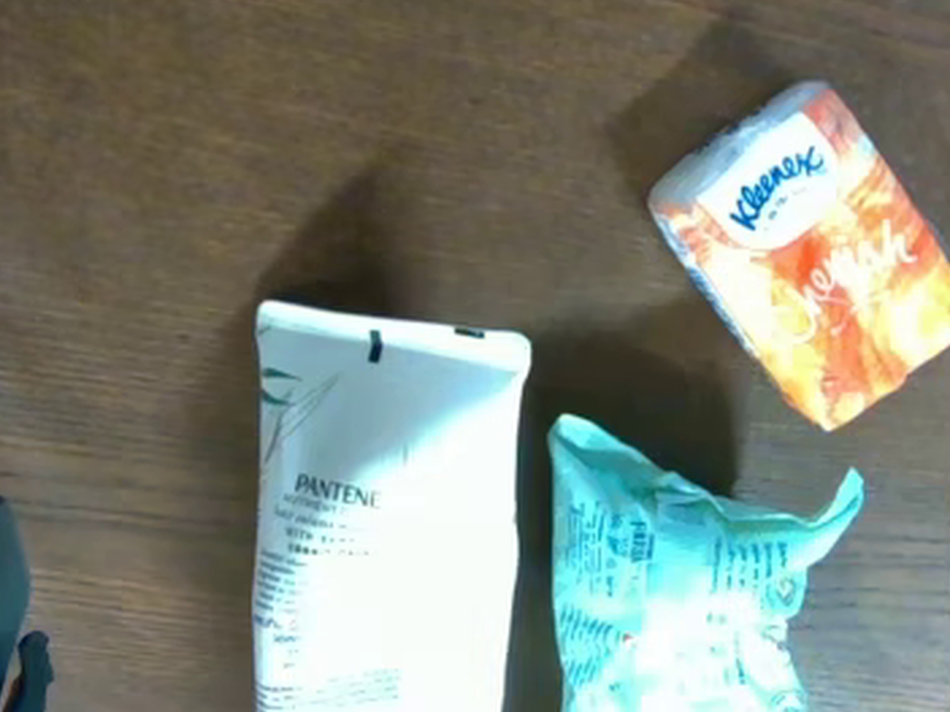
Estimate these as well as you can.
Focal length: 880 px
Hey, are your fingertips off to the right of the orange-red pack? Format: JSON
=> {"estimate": false}
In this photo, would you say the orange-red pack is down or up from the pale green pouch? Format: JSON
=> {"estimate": "up"}
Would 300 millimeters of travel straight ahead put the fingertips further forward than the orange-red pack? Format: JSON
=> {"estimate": true}
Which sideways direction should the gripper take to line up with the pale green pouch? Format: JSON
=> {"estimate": "right"}
